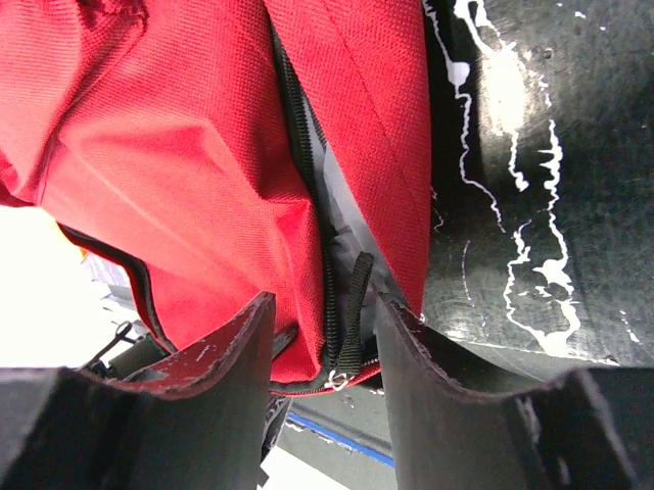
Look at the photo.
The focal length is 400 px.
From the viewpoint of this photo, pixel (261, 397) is 12.3 centimeters away.
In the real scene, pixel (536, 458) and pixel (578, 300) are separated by 10.2 centimeters, point to point.
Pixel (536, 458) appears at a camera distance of 4.2 centimeters.
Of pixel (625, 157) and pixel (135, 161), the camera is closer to pixel (625, 157).
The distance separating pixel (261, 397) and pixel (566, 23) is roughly 13.1 centimeters.
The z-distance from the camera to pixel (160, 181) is 16.8 centimeters.
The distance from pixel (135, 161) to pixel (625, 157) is 17.0 centimeters.
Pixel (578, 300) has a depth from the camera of 12.6 centimeters.
